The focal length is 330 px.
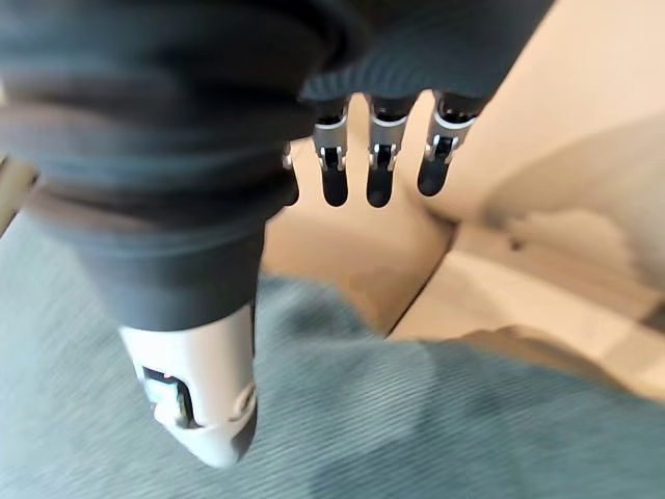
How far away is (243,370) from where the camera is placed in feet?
0.22

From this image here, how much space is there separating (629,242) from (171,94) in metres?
0.19

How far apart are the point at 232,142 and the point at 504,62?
61 mm

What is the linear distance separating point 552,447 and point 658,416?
40 millimetres

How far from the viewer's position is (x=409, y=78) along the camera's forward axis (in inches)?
2.62

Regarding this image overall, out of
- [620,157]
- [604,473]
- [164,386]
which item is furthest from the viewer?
[620,157]

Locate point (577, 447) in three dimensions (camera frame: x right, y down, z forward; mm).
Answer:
(85, 60, 107)

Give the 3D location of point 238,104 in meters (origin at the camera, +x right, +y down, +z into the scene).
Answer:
(-0.009, -0.017, 0.036)

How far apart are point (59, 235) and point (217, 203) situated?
20 mm

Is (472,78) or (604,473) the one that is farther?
(604,473)

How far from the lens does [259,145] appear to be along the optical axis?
0.04 metres

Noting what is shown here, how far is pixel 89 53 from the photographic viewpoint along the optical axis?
0.03 m

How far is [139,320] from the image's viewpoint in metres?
0.05

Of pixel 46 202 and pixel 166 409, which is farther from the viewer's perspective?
pixel 166 409

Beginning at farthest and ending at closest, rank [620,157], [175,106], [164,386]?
[620,157] → [164,386] → [175,106]

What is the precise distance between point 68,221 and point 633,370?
0.685 feet

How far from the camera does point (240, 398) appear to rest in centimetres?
6.6

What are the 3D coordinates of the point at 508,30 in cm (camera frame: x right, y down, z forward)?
(3.4, -4.1, 5.8)

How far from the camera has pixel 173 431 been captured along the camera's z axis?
69 mm

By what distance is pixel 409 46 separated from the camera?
5.6cm

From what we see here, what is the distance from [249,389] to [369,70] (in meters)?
0.07

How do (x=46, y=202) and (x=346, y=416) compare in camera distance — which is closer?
(x=46, y=202)

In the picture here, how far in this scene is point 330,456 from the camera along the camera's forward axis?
0.11 m
